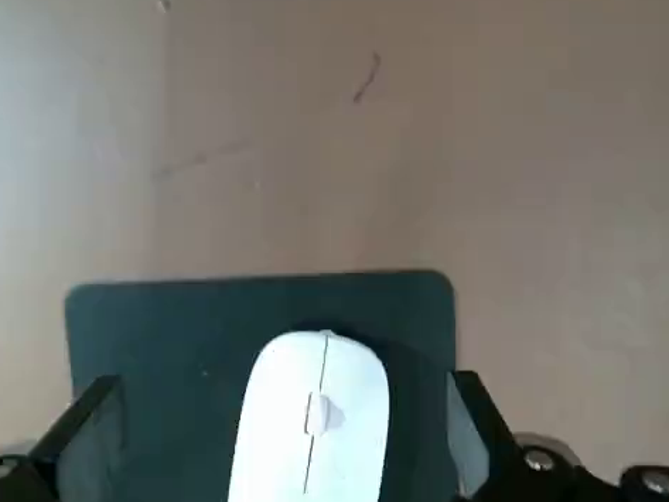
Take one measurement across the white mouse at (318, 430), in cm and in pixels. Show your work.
True size ≈ 5.6 cm
Edge pixels: (239, 421), (385, 439)
Apparent size = √((385 − 239)² + (439 − 421)²) = 147 px
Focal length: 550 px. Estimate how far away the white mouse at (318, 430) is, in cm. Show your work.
Distance = focal length × true size / apparent size = 550 × 5.6 / 147 = 21.0 cm
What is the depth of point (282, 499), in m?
0.207
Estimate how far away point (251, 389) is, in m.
0.212
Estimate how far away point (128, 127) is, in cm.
22.2
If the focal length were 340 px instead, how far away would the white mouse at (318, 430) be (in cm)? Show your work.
Distance = focal length × true size / apparent size = 340 × 5.6 / 147 = 13.0 cm
